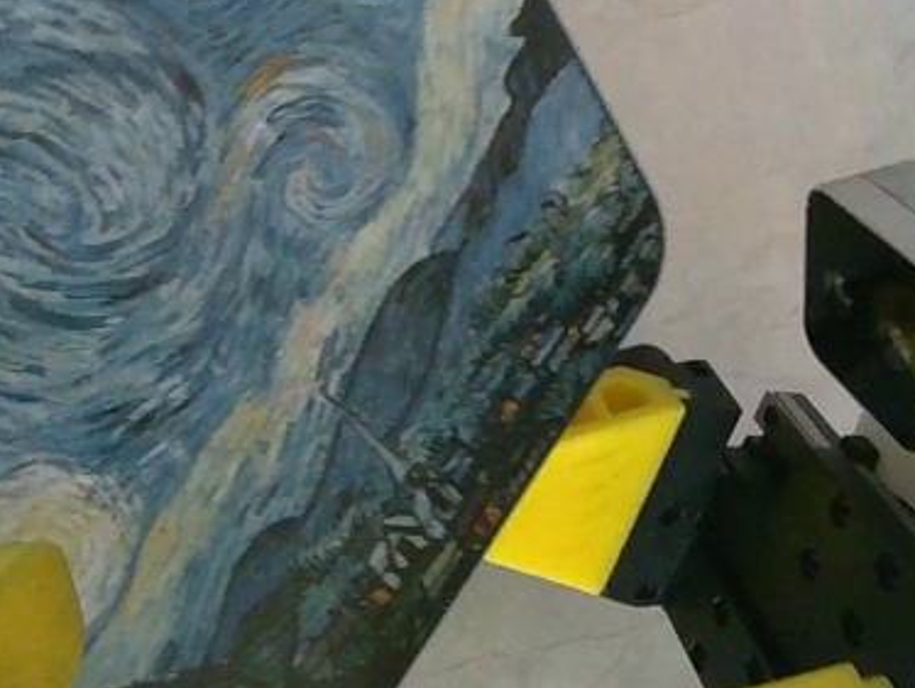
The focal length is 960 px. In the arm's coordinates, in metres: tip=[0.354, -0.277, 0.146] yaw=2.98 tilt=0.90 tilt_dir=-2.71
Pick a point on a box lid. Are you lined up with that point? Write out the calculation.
Box lid: pixel (125, 199)
Spot straight below the gripper: (259, 490)
Offset right in the picture ≈ -0.018 m
Offset up in the picture ≈ 0.039 m
Picture right, in the arm's axes = (cos(yaw), sin(yaw)) = (cos(2.98), sin(2.98)) = (-0.987, 0.161)
Picture up, in the arm's axes = (-sin(yaw), cos(yaw)) = (-0.161, -0.987)
Move = offset right × picture right + offset up × picture up = -0.018 × (-0.987, 0.161) + 0.039 × (-0.161, -0.987) = (0.011, -0.041) m
New position = tip + move = (0.354, -0.277) + (0.011, -0.041) = (0.365, -0.318) m
Length of the move = √(0.011² + (-0.041)²) = 0.042 m
Lined up (within 0.02 m)? 0.042 ≥ 0.02, so no
